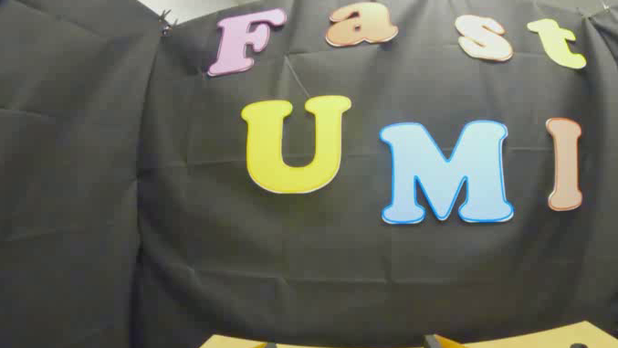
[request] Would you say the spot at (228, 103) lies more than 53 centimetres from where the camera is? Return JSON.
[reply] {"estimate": true}
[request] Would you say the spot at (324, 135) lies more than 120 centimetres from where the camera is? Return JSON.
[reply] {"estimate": false}
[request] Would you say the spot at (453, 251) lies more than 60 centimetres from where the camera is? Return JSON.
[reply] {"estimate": true}
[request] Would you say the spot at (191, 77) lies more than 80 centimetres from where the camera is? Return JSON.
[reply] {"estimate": true}
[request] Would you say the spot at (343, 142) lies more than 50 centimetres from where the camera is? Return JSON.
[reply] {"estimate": true}
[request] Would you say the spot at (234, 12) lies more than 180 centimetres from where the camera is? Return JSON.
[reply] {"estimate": false}
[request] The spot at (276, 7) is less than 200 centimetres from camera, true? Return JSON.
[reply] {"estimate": true}
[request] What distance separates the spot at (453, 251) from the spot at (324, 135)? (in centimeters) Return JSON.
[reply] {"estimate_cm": 55.6}
